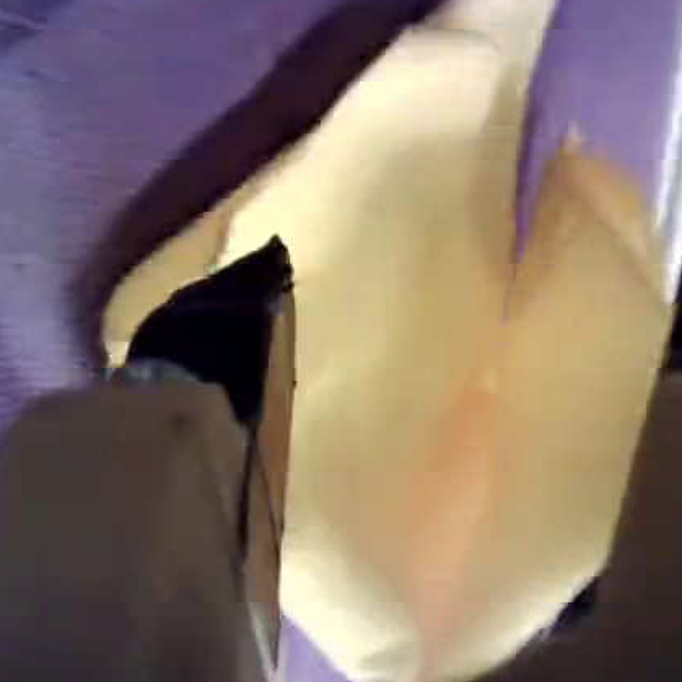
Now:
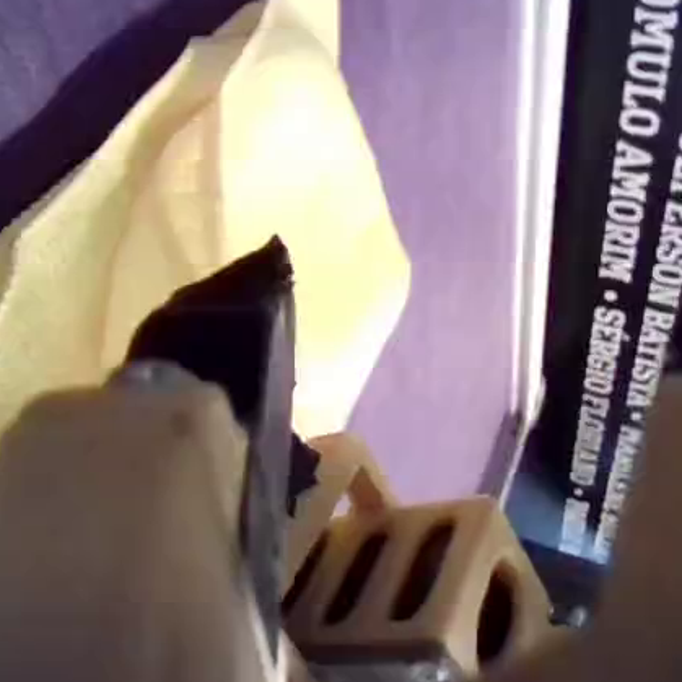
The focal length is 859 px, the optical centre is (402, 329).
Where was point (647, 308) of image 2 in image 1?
out of view
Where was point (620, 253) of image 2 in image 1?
out of view
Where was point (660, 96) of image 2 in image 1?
out of view
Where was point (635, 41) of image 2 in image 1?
out of view
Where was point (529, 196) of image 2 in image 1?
[669, 204]
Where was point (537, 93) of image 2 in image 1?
out of view
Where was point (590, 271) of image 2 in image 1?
out of view
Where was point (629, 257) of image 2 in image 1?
out of view
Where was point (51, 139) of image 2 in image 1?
[262, 112]
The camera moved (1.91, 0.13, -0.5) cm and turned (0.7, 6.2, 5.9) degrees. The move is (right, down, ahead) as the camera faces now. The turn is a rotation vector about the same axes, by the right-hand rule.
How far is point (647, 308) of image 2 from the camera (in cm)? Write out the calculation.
In image 1: out of view, so can't triangulate
Depth ≈ 76.3 cm
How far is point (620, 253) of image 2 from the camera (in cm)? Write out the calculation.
In image 1: out of view, so can't triangulate
Depth ≈ 72.4 cm
